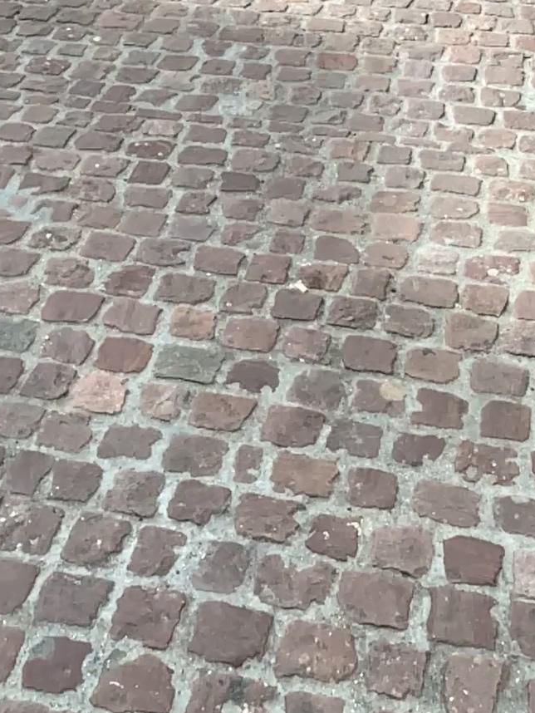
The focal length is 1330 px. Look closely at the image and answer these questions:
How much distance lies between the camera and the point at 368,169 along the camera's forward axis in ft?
9.64

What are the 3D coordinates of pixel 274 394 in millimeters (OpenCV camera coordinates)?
(12, 63, 2274)

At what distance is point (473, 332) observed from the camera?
2.44 meters

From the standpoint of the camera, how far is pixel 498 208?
2.82 metres

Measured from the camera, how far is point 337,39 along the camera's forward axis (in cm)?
353

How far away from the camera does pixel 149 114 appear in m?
3.14

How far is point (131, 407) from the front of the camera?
223cm

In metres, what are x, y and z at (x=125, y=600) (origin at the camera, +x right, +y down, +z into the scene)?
(-0.20, 0.33, 1.87)

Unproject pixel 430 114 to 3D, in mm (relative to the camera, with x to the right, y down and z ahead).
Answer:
(394, -583, 3176)

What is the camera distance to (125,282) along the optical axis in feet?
8.33

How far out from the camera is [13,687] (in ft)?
5.69

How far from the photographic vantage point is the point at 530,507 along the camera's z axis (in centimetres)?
206
